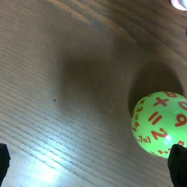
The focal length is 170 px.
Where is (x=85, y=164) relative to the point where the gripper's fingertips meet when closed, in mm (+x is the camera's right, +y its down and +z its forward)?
(-5, 54, 111)

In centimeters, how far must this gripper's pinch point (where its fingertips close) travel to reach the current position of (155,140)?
8.3

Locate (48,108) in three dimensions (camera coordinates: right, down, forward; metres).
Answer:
(-0.055, 0.018, 0.204)

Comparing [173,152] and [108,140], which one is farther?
[108,140]

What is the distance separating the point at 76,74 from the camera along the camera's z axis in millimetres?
206

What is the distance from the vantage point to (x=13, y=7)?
7.99 inches

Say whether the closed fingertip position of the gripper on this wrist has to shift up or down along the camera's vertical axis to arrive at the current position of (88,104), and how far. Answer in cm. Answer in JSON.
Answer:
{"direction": "up", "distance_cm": 2.0}

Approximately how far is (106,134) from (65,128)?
0.051m

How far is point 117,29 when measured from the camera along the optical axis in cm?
20.9

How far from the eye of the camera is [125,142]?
209mm

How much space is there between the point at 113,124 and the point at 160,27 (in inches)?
5.24

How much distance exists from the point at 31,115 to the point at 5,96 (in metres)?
0.039

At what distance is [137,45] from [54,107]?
0.127 m

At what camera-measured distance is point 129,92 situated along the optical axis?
209 mm

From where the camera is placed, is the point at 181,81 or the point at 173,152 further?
the point at 181,81

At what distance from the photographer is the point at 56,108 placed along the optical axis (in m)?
0.204

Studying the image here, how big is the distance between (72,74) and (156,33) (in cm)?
11.6

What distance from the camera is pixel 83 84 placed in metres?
0.207

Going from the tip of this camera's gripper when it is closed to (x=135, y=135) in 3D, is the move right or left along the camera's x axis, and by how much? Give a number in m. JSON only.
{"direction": "right", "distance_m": 0.048}

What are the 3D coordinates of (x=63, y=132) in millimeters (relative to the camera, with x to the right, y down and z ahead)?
(-37, 47, 205)

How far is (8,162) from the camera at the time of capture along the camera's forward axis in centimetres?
9.7

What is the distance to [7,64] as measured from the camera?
202mm

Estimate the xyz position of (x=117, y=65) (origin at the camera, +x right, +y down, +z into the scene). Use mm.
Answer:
(29, -34, 209)

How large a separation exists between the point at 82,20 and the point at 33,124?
0.466 feet
